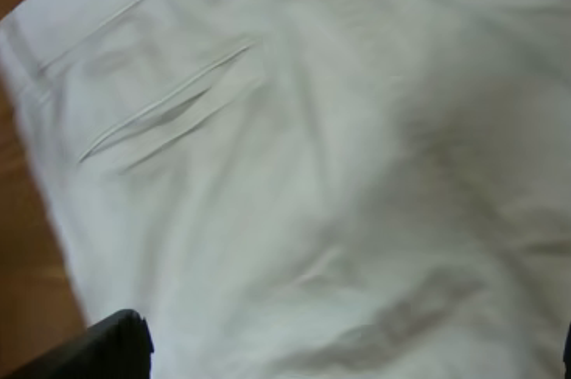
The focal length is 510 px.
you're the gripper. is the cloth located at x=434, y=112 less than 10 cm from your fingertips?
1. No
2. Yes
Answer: 1. No
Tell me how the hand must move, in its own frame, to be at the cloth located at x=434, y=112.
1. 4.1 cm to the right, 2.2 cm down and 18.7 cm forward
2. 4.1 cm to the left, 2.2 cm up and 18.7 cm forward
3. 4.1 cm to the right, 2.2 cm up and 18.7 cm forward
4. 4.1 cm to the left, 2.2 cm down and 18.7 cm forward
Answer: 1. 4.1 cm to the right, 2.2 cm down and 18.7 cm forward
